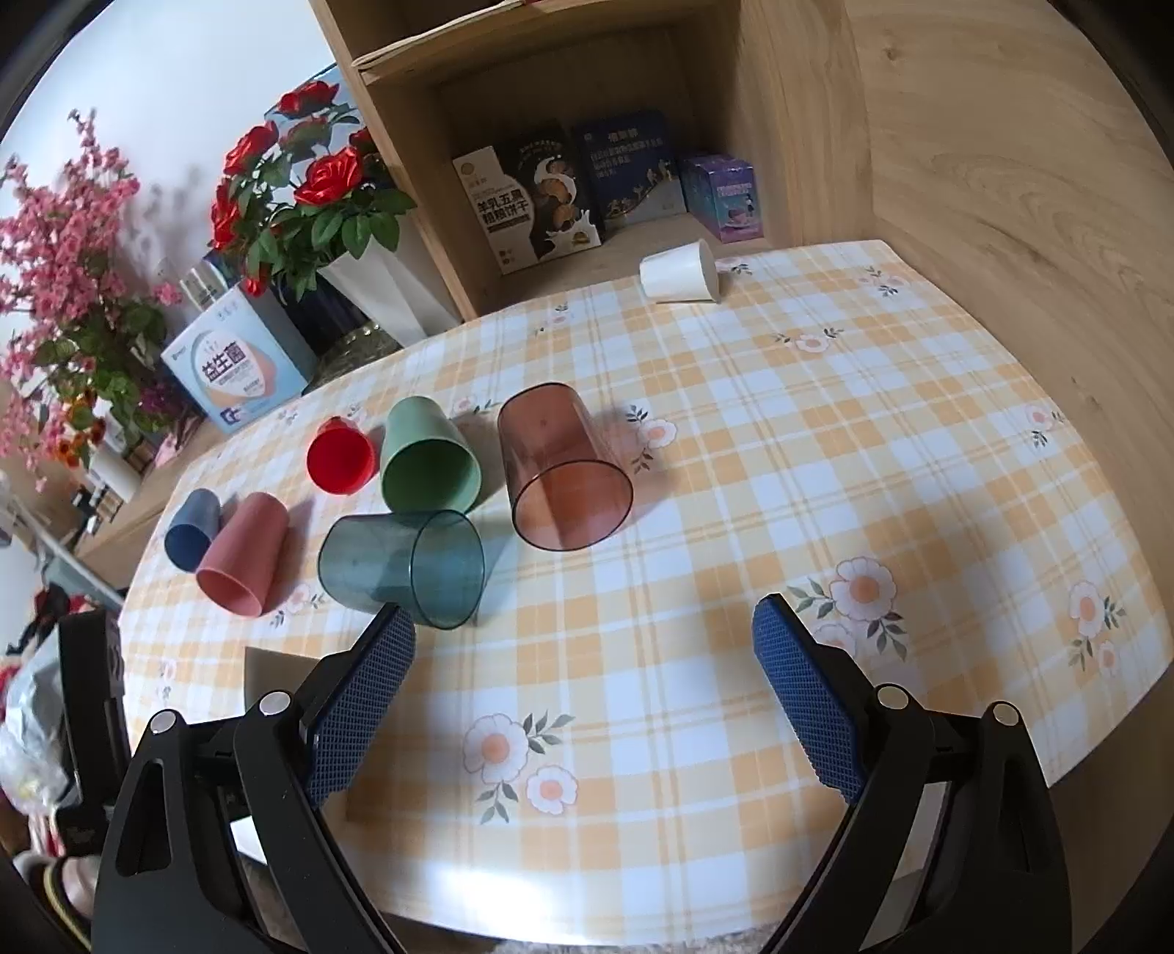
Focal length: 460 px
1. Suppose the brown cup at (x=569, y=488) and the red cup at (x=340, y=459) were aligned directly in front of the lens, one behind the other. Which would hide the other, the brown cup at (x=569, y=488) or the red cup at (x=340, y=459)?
the brown cup
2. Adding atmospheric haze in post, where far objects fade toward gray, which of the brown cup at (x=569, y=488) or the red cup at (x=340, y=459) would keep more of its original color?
the brown cup
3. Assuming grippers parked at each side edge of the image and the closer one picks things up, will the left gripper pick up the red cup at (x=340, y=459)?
yes
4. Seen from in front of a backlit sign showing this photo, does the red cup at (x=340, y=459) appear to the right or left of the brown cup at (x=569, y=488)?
left
